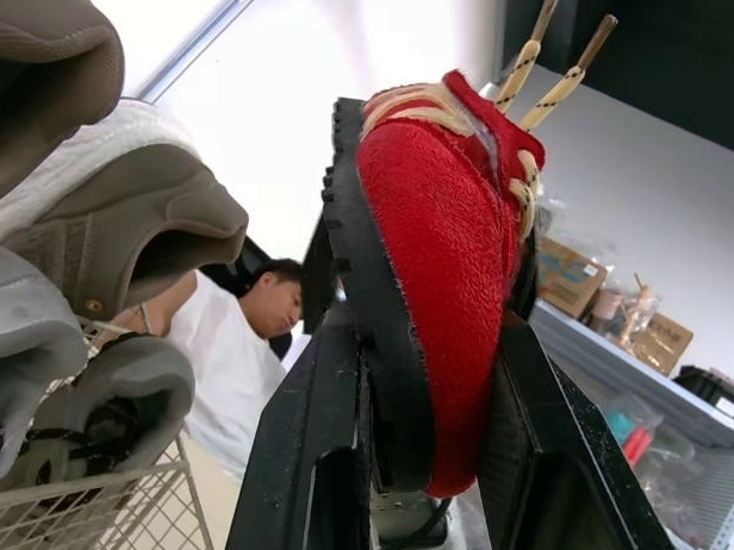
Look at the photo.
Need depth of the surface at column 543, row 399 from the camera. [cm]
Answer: 6.5 centimetres.
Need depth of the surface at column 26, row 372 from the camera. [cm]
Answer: 14.8 centimetres.
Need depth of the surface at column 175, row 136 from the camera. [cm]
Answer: 27.3 centimetres.
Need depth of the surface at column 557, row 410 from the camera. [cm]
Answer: 6.4 centimetres.
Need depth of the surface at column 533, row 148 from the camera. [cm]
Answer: 10.0 centimetres.
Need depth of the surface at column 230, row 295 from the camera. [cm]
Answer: 125.4 centimetres.
